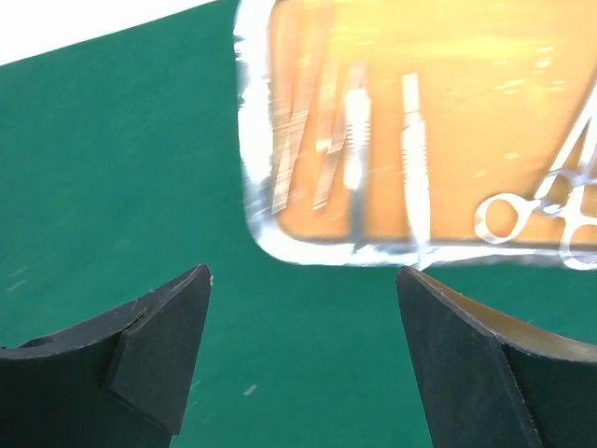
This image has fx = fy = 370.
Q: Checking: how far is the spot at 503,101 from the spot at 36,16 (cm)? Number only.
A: 32.5
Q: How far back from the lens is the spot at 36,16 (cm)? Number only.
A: 26.1
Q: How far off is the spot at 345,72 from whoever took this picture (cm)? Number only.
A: 23.4
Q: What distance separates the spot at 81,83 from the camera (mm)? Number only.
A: 266
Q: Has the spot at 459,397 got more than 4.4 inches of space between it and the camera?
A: no
